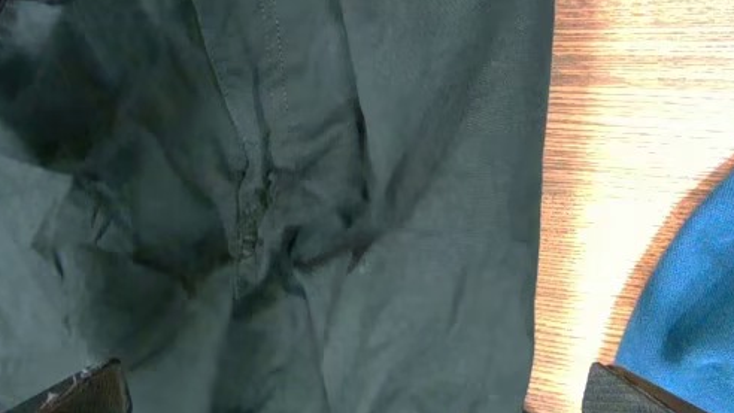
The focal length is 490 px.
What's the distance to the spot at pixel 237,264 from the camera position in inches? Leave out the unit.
11.1

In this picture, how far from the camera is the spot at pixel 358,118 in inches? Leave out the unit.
9.7

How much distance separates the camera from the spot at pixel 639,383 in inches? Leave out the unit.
3.2

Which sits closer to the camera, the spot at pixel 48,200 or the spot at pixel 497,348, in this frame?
spot at pixel 497,348

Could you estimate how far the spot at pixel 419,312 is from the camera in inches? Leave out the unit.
9.9

